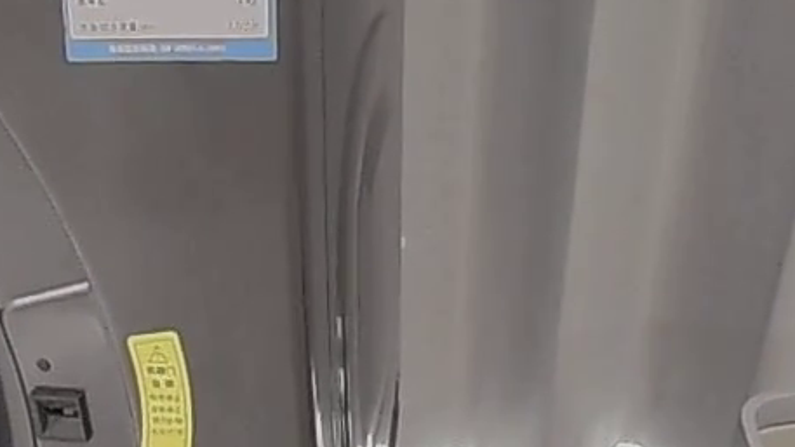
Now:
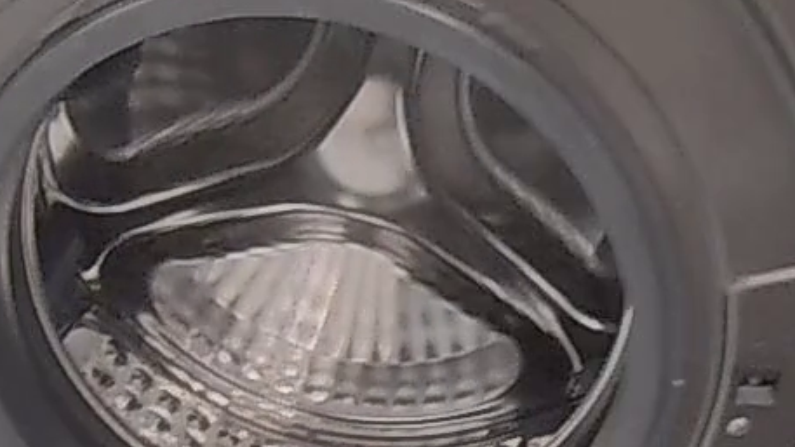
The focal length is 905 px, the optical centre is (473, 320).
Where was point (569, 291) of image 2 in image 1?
hidden
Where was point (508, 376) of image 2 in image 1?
hidden
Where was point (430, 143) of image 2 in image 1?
hidden
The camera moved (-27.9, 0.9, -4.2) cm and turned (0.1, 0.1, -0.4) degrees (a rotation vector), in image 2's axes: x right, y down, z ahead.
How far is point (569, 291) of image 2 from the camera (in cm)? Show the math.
Same point in image 1: hidden, so can't triangulate
Depth by eye ≈ 67.8 cm
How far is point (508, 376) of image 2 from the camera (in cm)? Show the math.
Same point in image 1: hidden, so can't triangulate
Depth by eye ≈ 70.2 cm
